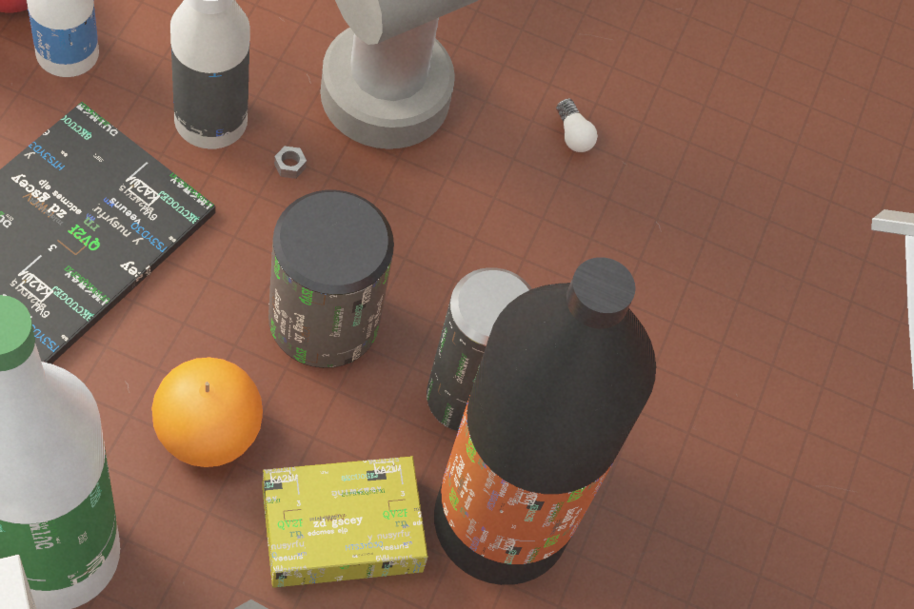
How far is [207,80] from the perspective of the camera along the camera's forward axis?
105.8cm

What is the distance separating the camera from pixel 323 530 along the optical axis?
0.976m

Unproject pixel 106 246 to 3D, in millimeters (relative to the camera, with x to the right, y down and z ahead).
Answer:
(-233, -38, 1070)

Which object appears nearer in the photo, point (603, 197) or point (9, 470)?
point (9, 470)

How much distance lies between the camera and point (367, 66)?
43.31 inches

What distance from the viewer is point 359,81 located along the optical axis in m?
1.123

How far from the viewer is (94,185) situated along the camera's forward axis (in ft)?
3.581

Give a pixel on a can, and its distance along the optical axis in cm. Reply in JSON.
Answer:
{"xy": [328, 277], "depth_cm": 96.7}

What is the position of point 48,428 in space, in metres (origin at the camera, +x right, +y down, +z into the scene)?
(-0.198, 0.060, 0.780)

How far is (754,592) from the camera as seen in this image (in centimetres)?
102.5

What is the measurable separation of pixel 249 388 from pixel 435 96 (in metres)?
0.269

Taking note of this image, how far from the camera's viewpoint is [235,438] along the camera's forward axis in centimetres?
97.9

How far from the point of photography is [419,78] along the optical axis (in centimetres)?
111.7

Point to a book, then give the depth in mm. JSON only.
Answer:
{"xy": [87, 225], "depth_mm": 1076}

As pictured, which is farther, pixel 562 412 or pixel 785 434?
pixel 785 434

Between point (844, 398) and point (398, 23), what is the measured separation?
0.395 metres

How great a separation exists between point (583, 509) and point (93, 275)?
366 millimetres

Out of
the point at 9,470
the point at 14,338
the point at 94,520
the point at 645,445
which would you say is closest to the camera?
the point at 14,338

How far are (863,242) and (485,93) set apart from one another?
11.61 inches
